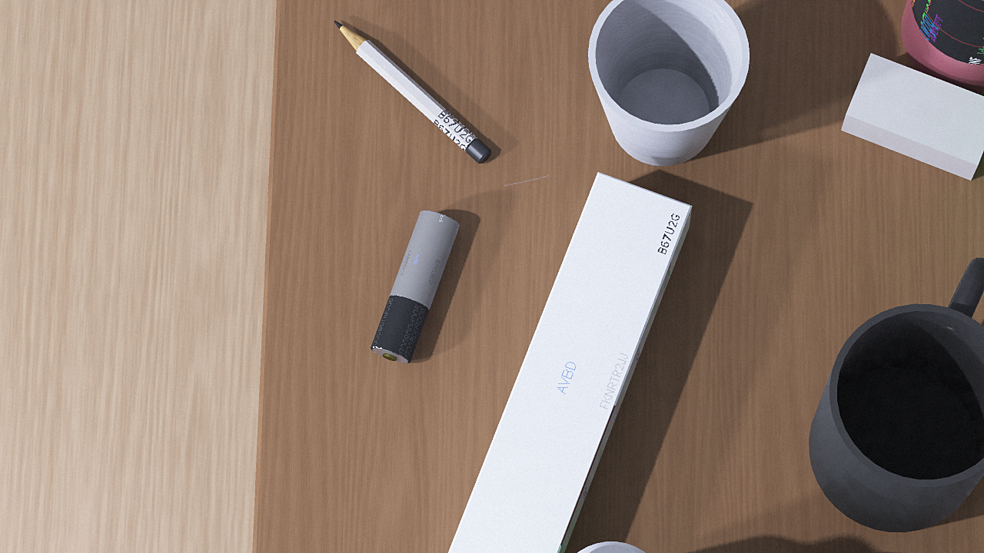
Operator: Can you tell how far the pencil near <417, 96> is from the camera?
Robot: 130 cm, roughly.
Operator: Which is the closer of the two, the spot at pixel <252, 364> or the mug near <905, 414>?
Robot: Looks like the mug near <905, 414>.
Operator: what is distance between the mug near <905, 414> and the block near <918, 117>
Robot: Straight line: 13 cm.
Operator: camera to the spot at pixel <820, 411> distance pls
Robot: 121 cm from the camera.
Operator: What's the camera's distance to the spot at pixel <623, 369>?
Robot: It's about 124 cm away.
